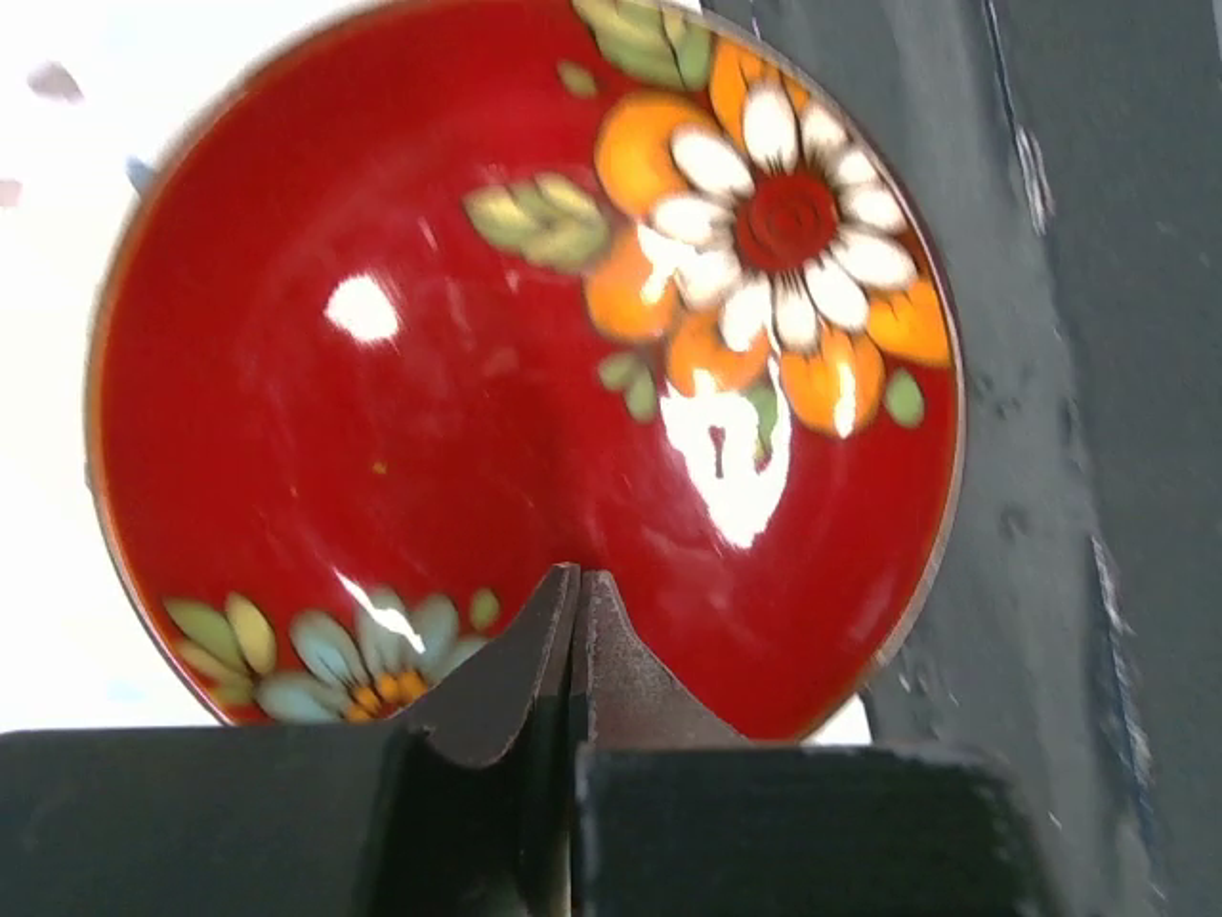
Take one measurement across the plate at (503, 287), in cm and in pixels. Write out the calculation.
Actual size ≈ 15.0 cm
Edge pixels: (92, 352), (960, 377)
Size in the image = sqrt((960 - 92)^2 + (377 - 352)^2) = 868 px
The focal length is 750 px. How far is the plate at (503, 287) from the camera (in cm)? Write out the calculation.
Distance from the camera = focal length * actual size / size in the image = 750 * 15.0 / 868 = 13.0 cm
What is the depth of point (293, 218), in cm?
12.8
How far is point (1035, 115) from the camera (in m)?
0.165
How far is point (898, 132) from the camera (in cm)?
16.5
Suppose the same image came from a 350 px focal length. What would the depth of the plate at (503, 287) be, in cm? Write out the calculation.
Distance from the camera = focal length * actual size / size in the image = 350 * 15.0 / 868 = 6.0 cm
